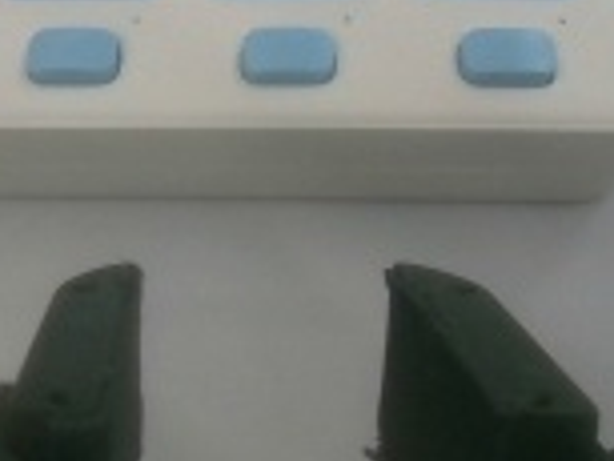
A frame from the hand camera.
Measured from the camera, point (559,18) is 18.4 centimetres away.
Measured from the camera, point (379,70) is 17.5 centimetres away.
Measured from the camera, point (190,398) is 17.1 centimetres away.
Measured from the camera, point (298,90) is 17.2 centimetres away.
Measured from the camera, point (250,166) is 18.1 centimetres away.
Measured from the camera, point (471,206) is 19.7 centimetres away.
